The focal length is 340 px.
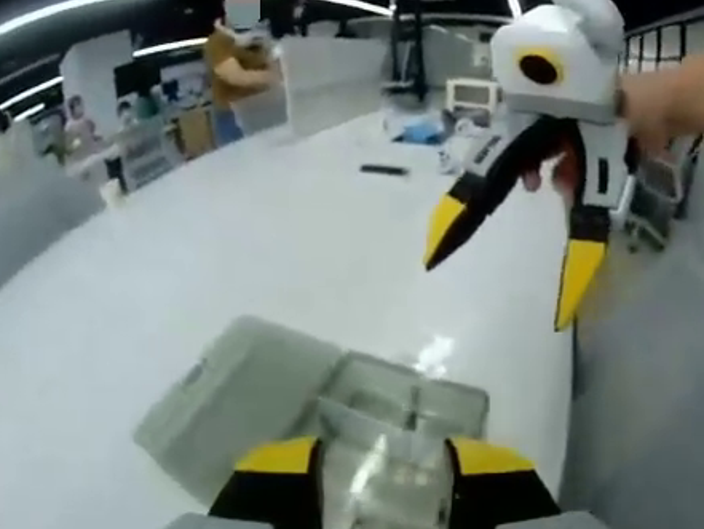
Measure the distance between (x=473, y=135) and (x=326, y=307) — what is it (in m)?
0.934

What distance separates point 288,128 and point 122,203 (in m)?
0.773

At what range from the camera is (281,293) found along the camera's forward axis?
0.413 metres

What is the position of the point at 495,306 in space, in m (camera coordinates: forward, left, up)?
(0.359, -0.163, -0.045)

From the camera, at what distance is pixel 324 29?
4085 millimetres

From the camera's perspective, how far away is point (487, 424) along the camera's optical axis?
241 mm

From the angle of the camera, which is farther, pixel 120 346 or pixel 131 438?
pixel 120 346

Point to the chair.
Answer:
(680,451)

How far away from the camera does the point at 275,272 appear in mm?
450

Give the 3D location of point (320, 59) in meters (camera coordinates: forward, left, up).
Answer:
(1.117, 0.133, 0.778)

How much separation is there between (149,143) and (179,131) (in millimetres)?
1143

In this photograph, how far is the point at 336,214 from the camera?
0.582 m

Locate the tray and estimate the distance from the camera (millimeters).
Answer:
(395, 451), 229 millimeters

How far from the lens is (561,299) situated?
0.145 metres

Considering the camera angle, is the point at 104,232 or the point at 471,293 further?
the point at 104,232

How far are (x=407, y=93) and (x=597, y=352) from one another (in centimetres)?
199.4

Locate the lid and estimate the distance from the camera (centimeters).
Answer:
(227, 403), 27.0 centimeters

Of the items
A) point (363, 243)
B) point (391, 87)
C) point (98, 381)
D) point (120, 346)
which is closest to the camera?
point (98, 381)

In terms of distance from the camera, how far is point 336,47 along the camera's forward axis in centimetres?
118.0

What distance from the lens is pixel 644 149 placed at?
6.49 inches
